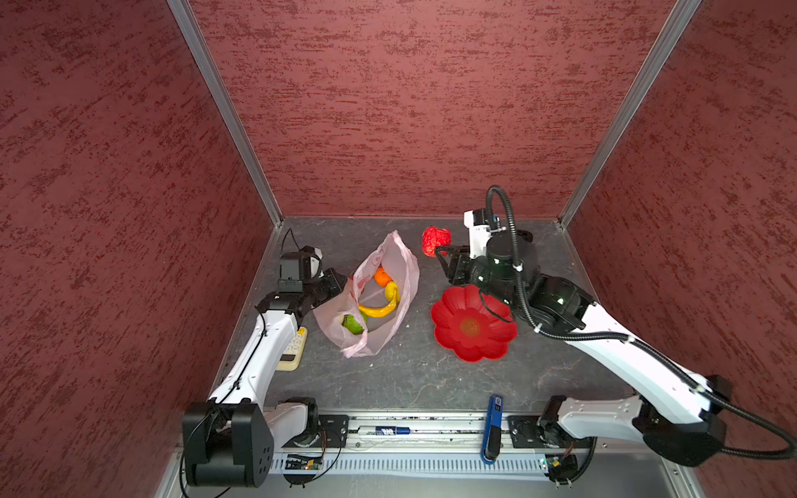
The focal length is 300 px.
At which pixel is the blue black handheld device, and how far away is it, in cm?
(494, 420), 75.5 cm
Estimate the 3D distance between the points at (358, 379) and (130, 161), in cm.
72.5
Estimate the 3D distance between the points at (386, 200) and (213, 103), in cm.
62.5
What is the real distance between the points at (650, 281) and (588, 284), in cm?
27.5
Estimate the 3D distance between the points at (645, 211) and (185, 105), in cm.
126.9
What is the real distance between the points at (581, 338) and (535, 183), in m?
0.826
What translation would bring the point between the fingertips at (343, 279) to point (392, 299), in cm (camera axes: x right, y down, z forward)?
13.0, 7.3, 9.1
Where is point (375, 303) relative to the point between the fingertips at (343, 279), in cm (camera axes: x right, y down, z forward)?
7.3, 9.3, 13.1
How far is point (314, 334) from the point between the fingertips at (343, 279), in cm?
21.9
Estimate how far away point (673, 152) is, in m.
0.771
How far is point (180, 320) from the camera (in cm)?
74.8
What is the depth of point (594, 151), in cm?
103.7
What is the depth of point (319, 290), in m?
0.706
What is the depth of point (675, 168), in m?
0.766
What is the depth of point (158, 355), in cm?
67.7
